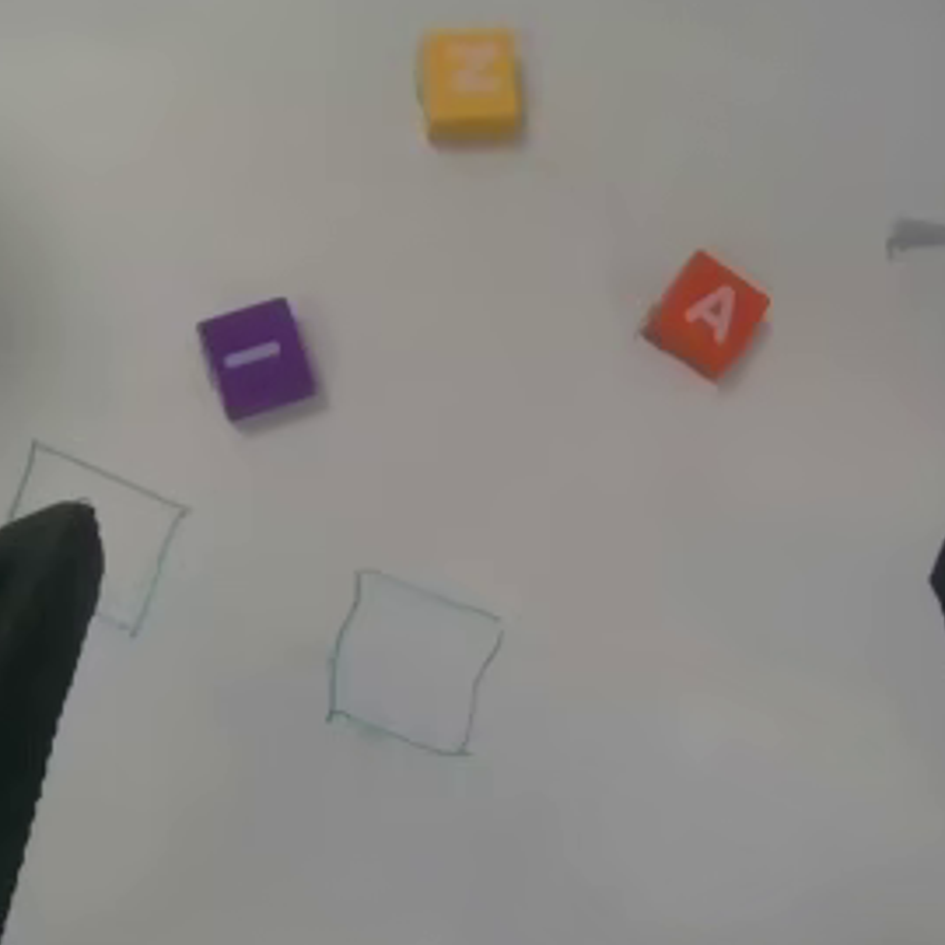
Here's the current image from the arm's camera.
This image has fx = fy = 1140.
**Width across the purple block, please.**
Approximately 2.8 centimeters.

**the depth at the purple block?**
Approximately 35.4 centimeters.

